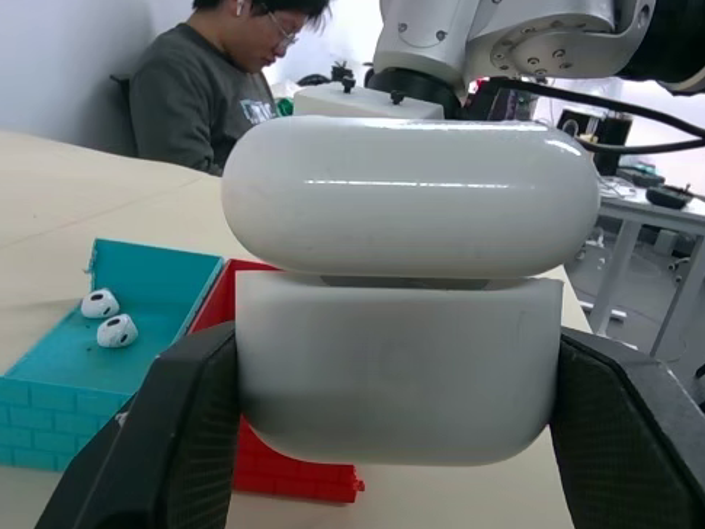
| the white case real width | 27 mm |
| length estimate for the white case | 49 mm |
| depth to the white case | 82 mm |
